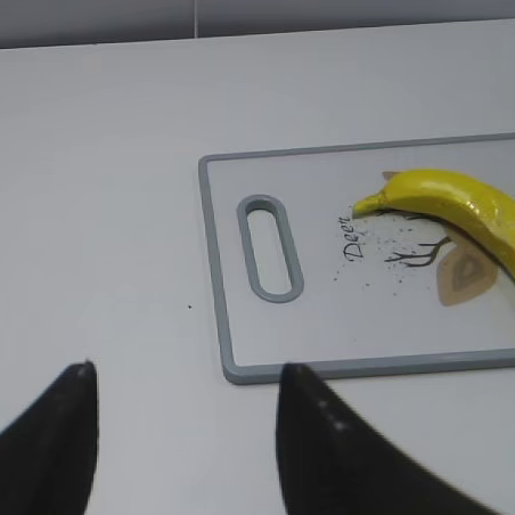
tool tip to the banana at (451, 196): 15.3 in
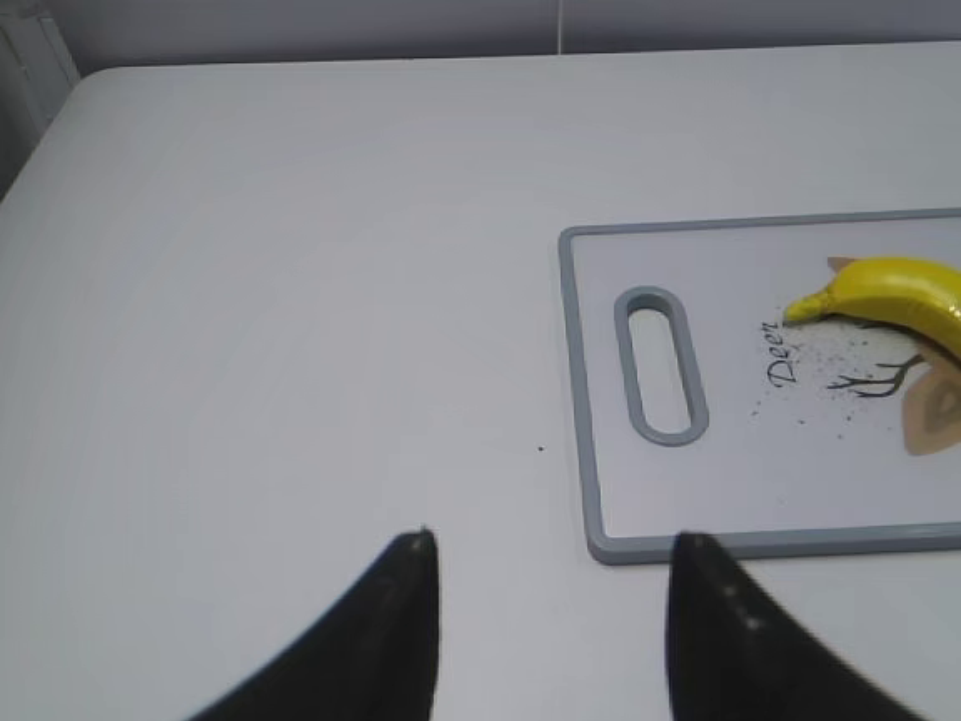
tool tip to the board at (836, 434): 13.0 in
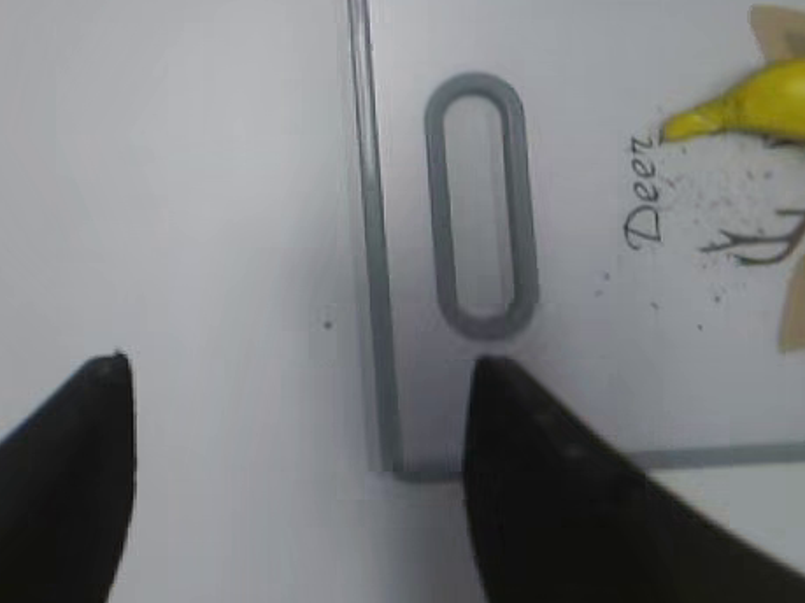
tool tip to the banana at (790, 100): 11.2 in
